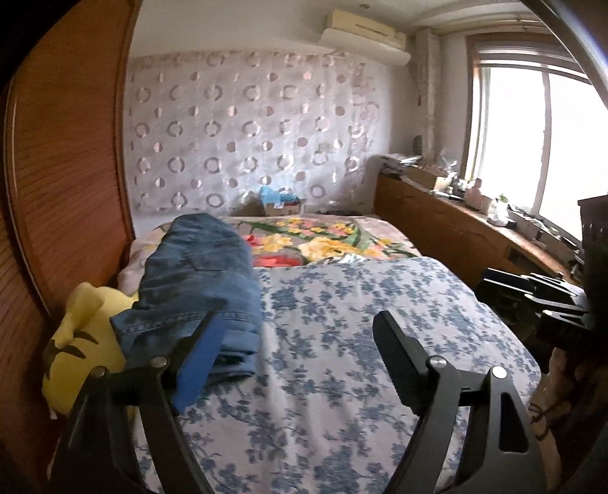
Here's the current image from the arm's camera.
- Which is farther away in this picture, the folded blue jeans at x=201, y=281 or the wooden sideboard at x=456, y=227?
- The wooden sideboard, it's more distant.
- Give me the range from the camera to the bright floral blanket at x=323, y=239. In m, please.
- 1.292 m or so.
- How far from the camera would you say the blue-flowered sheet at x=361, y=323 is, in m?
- Roughly 0.364 m from the viewpoint.
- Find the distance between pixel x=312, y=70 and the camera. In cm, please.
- About 158.0 cm.
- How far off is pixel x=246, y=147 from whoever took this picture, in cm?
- The depth is 182.1 cm.
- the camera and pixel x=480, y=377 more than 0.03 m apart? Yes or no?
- yes
